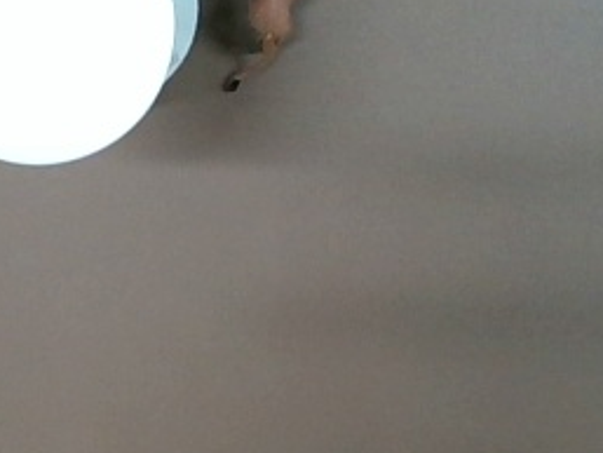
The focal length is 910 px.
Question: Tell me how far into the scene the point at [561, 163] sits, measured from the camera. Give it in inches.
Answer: 24.8

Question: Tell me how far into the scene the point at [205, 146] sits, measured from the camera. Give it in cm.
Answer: 60.4

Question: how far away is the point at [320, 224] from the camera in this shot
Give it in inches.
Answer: 24.5

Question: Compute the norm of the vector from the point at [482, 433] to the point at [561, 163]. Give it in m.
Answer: 0.194

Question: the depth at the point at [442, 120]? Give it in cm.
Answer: 61.7

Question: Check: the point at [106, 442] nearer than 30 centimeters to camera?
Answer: No

